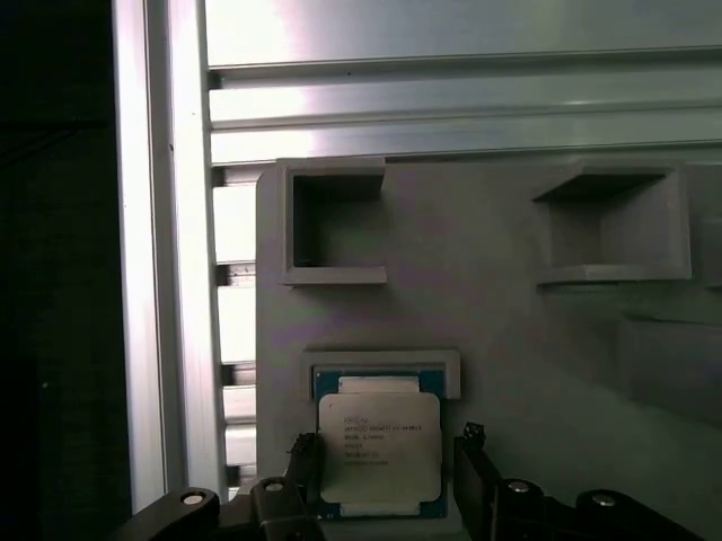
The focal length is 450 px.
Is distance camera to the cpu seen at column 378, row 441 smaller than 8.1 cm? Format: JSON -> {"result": false}
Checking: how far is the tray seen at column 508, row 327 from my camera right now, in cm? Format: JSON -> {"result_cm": 17.4}
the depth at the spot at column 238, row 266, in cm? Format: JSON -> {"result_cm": 18.1}
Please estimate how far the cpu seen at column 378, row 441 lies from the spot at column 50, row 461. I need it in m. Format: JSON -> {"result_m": 1.152}
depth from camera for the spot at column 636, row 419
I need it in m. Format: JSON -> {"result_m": 0.174}
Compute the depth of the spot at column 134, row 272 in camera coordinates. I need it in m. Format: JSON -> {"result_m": 0.177}
